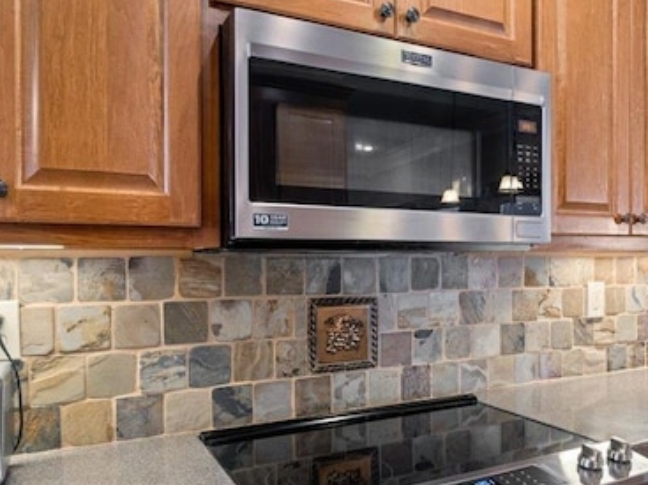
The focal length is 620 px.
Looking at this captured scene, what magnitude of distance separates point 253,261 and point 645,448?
1.00 meters

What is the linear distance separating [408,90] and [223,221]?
0.47 metres

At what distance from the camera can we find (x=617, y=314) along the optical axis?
2.02 m

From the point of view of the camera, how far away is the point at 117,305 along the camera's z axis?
1.44m

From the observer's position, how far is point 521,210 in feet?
4.58

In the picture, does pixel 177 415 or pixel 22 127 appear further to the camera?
pixel 177 415

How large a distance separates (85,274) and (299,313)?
1.60 ft

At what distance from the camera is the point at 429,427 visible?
1515 millimetres

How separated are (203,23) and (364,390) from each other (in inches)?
38.0

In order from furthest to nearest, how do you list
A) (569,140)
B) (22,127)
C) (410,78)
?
1. (569,140)
2. (410,78)
3. (22,127)

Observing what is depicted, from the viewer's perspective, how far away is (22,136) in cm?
111

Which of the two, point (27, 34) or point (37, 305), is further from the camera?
point (37, 305)

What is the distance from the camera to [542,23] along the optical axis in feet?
5.02

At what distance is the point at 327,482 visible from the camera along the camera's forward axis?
3.85ft

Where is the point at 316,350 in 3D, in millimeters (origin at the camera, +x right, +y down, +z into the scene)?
(-14, 277, 1598)

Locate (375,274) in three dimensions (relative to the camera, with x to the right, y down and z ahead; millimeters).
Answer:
(142, 87, 1679)

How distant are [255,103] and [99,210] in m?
0.33

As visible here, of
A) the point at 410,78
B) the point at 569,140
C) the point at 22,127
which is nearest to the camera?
the point at 22,127

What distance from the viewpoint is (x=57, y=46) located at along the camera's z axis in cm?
113

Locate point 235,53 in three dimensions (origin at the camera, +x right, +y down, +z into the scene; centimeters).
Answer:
(-15, -34, 117)

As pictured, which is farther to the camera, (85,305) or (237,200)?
(85,305)

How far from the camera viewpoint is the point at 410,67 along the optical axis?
1.30m

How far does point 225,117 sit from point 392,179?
34cm
